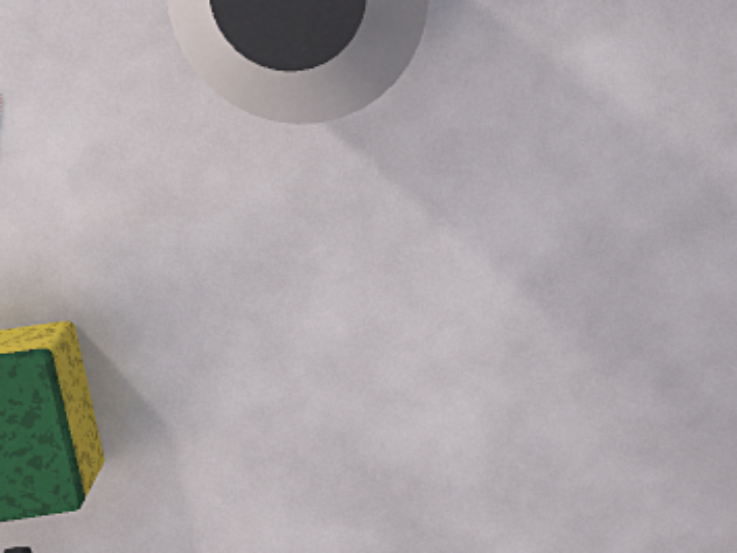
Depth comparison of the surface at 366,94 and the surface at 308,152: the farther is the surface at 308,152.
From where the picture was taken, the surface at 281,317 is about 33.9 centimetres away.
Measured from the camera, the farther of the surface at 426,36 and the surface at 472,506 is the surface at 472,506.
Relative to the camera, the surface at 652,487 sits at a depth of 36.6 centimetres.
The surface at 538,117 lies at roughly 31.9 centimetres from the camera.
